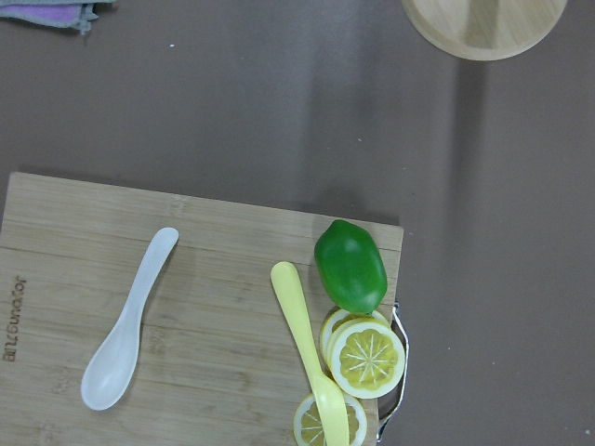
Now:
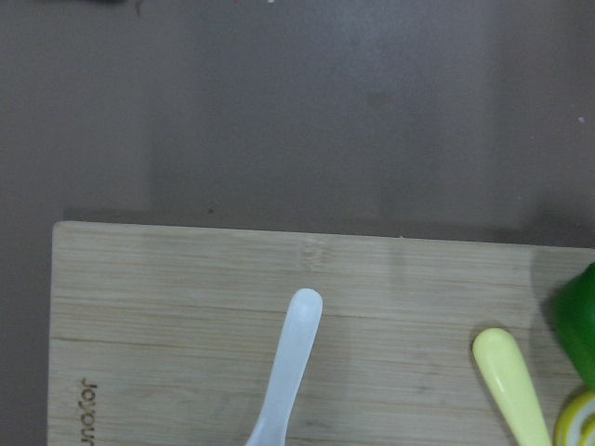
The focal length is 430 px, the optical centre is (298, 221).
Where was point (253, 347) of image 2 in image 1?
[132, 264]
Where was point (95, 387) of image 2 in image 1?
[24, 282]
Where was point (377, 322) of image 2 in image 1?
[214, 253]
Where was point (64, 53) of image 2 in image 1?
[33, 63]
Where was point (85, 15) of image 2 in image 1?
[50, 40]
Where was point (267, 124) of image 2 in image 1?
[161, 122]
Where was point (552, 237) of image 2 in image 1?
[335, 211]
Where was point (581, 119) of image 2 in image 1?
[359, 139]
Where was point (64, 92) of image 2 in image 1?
[30, 88]
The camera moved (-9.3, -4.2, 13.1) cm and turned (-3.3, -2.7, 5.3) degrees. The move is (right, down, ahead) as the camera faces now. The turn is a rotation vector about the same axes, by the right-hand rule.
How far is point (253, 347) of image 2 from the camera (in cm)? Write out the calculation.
Same point in image 1: (132, 264)
Lens distortion: small
Without the rotation = (132, 264) rotated by (3.3, 2.7, -5.3) degrees = (159, 253)
Disparity in x = 159 − 253 = -94 px
Pixels from centre = 159 − 298 = -139 px
Depth = (focal length × move right − pixels from centre × move ahead) / disparity = (430 × (-9.3) − (-139) × 13.1) / (-94) = (-3999 − (-1820.9)) / (-94) = -2178.1 / (-94) = 23.2 cm
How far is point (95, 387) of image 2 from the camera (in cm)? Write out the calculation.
Same point in image 1: (24, 282)
Lens distortion: small
Without the rotation = (24, 282) rotated by (3.3, 2.7, -5.3) degrees = (59, 279)
Disparity in y = 279 − 387 = -108 px
Pixels from centre = 279 − 221 = 58 px
Depth = (focal length × move down − pixels from centre × move ahead) / disparity = (430 × (-4.2) − 58 × 13.1) / (-108) = (-1806 − 759.8) / (-108) = -2565.8 / (-108) = 23.8 cm
